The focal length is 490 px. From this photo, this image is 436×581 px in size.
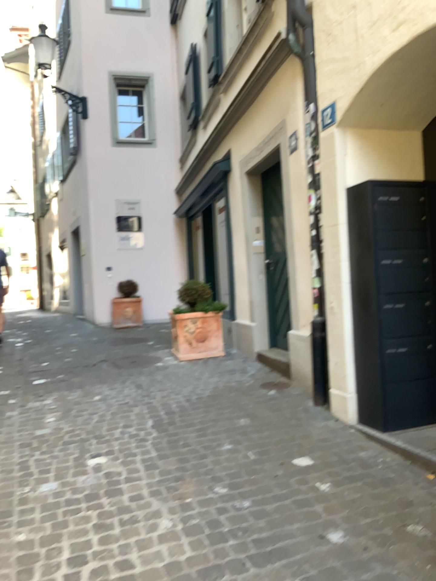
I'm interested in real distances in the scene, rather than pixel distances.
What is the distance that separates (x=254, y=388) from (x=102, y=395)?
1.38 metres

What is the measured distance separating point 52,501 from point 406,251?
265cm

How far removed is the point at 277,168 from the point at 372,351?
2341 mm

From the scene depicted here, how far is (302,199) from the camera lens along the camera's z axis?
408 centimetres

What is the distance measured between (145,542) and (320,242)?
2.47m

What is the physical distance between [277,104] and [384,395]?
275 cm

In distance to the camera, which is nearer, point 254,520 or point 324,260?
point 254,520

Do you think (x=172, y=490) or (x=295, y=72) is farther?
(x=295, y=72)

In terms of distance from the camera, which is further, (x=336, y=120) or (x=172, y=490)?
(x=336, y=120)

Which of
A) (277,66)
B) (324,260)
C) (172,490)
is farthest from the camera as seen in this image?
(277,66)

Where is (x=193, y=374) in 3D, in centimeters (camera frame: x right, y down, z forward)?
(-26, 87, 492)

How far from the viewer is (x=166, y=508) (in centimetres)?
247

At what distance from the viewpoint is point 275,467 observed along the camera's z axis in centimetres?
288

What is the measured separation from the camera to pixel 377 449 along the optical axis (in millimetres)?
3096

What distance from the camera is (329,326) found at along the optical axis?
3.74m

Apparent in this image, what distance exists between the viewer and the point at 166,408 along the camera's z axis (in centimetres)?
396

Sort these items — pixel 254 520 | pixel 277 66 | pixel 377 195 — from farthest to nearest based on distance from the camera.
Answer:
pixel 277 66 → pixel 377 195 → pixel 254 520

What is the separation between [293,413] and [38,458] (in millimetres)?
1852

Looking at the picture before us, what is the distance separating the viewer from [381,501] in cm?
247

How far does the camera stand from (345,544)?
2.13 m

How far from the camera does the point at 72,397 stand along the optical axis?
172 inches

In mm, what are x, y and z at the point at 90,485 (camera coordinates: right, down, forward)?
(-719, 1107, 2736)

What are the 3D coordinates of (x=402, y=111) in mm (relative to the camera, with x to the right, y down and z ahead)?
(1264, -1227, 3363)
